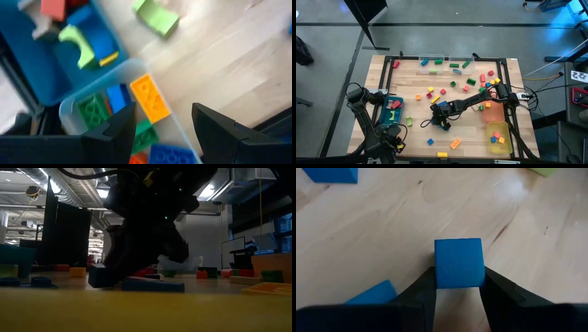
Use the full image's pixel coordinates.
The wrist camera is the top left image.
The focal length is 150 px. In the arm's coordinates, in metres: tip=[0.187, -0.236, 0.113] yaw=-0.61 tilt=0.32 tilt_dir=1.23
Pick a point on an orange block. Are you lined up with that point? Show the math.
Orange block: pixel (150, 98)
Going straight down, the gripper lands at: (160, 94)
Offset right in the image ≈ -0.014 m
Offset up in the image ≈ -0.006 m
Image right, in the arm's axes = (cos(yaw), sin(yaw)) = (cos(-0.61), sin(-0.61)) = (0.820, -0.573)
Image up, in the arm's axes = (-sin(yaw), cos(yaw)) = (0.573, 0.820)
Move = offset right × image right + offset up × image up = -0.014 × (0.820, -0.573) + (-0.006) × (0.573, 0.820) = (-0.015, 0.003) m
Target = tip + move = (0.187, -0.236) + (-0.015, 0.003) = (0.172, -0.233) m
Length of the move = √((-0.015)² + 0.003²) = 0.015 m
Lined up (within 0.02 m)? 0.015 < 0.02, so yes
